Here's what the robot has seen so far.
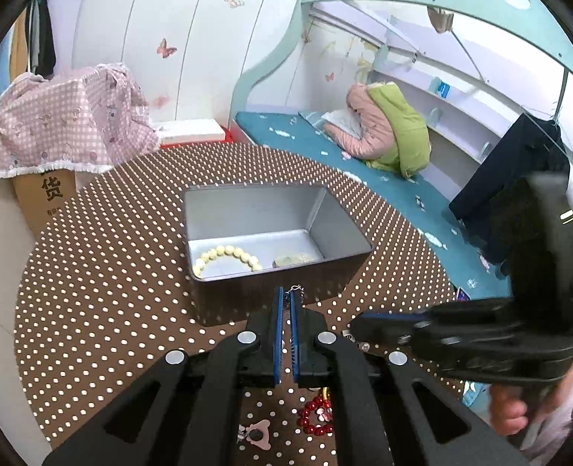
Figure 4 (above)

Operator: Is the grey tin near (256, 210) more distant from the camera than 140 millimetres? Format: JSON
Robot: {"answer": true}
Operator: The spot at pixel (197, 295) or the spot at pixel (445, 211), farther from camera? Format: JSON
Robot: {"answer": "spot at pixel (445, 211)"}
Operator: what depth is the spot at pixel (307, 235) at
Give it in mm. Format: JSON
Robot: {"answer_mm": 269}
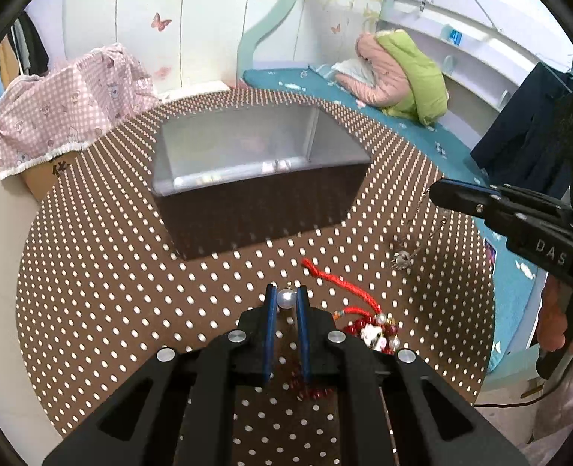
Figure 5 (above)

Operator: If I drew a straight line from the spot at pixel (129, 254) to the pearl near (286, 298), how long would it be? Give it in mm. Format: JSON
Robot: {"answer_mm": 128}
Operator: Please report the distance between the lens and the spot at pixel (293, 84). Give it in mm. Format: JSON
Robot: {"answer_mm": 1146}
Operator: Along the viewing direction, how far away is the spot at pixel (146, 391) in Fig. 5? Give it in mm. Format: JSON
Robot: {"answer_mm": 49}
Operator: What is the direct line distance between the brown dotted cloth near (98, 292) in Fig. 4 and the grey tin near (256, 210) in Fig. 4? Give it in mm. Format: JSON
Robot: {"answer_mm": 173}
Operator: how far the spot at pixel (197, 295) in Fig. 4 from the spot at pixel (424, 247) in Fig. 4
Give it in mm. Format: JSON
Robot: {"answer_mm": 339}
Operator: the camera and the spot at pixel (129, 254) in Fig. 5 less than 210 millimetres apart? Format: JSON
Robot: {"answer": true}
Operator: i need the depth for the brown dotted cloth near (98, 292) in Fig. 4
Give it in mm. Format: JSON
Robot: {"answer_mm": 149}
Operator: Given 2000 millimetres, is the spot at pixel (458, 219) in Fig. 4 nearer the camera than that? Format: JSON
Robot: {"answer": true}
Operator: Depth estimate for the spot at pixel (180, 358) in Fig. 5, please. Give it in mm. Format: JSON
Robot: {"answer_mm": 66}
